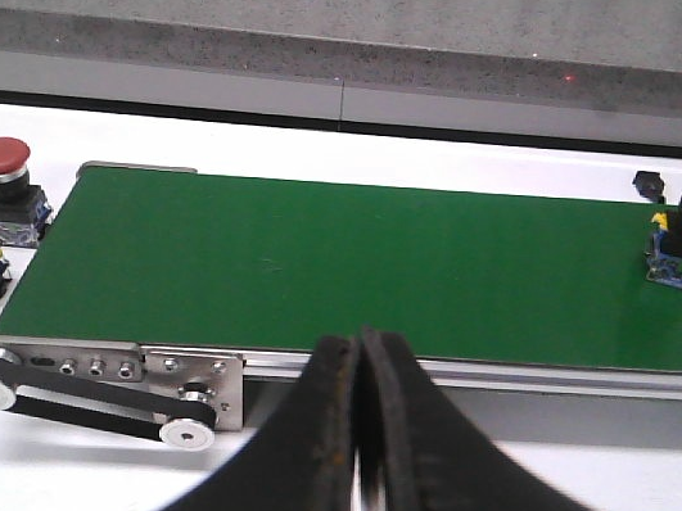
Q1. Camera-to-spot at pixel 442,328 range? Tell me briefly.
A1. Roughly 13.7 inches.

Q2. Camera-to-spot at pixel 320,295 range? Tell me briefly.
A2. Roughly 14.2 inches.

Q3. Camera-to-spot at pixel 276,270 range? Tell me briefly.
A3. Roughly 14.7 inches.

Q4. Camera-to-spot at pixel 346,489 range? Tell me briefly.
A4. Roughly 3.0 inches.

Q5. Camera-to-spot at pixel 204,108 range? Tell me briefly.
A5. Roughly 24.2 inches.

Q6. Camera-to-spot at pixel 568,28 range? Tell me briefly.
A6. Roughly 23.9 inches.

